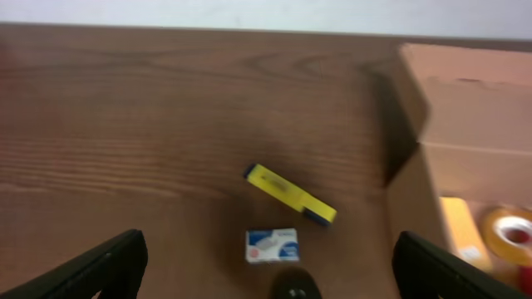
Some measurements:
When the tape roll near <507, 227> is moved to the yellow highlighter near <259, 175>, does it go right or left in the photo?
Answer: Left.
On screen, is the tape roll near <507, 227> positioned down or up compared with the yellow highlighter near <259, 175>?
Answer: Down.
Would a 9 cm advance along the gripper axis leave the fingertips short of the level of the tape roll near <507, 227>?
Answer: Yes.
